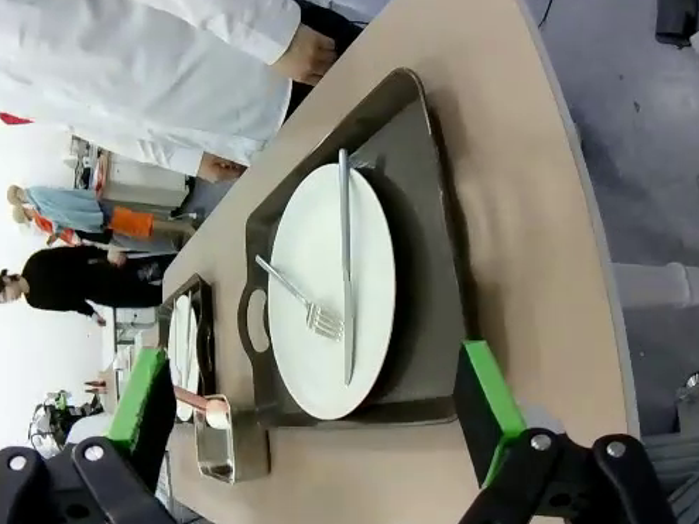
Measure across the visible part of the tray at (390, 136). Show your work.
Physical size ~ 28.9 cm
Opposite edges: (344, 120), (363, 424)
Size in the image = sqrt((363 - 344)**2 + (424 - 120)**2) = 305 px
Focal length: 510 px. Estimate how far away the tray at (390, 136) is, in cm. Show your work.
Distance from the camera = focal length * physical size / size in the image = 510 * 28.9 / 305 = 48.3 cm
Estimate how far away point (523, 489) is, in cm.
7.8
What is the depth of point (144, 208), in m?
4.27
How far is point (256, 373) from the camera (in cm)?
67.7
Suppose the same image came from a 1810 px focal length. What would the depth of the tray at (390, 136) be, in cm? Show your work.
Distance from the camera = focal length * physical size / size in the image = 1810 * 28.9 / 305 = 171.5 cm
